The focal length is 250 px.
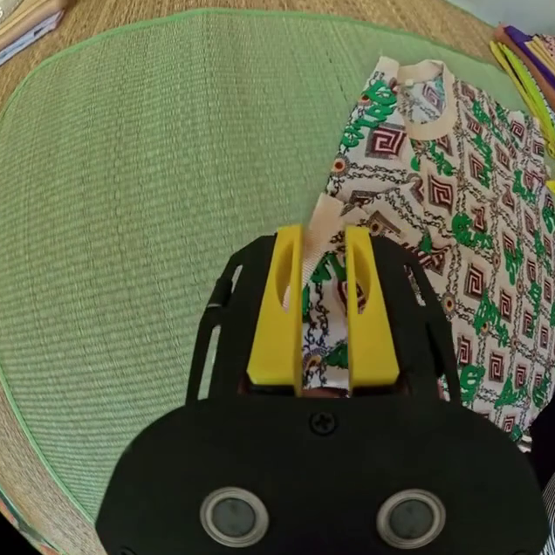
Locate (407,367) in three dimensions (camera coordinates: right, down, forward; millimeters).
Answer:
(36, 27, 63)

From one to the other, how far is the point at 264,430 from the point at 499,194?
1.391 feet

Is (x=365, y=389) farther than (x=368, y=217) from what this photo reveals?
No

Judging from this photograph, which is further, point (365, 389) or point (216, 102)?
point (216, 102)

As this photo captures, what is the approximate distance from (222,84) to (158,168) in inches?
4.29

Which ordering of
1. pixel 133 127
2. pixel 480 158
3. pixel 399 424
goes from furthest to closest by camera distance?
1. pixel 480 158
2. pixel 133 127
3. pixel 399 424

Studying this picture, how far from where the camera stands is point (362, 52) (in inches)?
8.77

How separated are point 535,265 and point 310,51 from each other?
492 mm

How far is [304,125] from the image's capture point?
0.210m

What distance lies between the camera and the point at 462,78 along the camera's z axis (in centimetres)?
25.8

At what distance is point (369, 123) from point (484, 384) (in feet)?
1.205

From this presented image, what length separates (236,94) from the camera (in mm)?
201

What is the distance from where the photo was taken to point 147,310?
0.636 feet

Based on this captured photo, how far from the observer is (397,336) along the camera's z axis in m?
0.070

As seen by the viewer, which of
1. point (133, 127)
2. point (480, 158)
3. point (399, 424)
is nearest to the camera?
point (399, 424)

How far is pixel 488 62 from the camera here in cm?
28.3

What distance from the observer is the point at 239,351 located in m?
0.076

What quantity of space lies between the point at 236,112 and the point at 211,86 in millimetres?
44

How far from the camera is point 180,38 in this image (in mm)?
188

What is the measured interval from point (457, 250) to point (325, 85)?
248mm

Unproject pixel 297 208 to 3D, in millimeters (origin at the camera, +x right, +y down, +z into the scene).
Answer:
(16, -60, 209)

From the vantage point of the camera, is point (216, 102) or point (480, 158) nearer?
point (216, 102)

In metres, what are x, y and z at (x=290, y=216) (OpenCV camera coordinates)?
(0.010, -0.052, 0.208)
